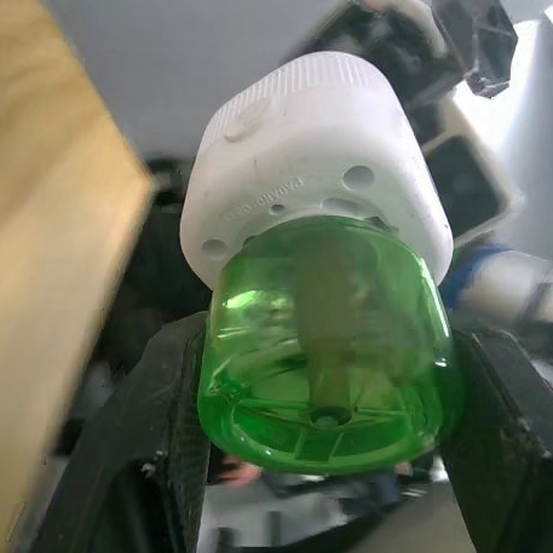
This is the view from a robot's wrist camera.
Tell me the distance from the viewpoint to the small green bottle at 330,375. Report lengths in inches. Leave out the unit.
2.7
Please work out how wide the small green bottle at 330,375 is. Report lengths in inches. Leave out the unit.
1.5
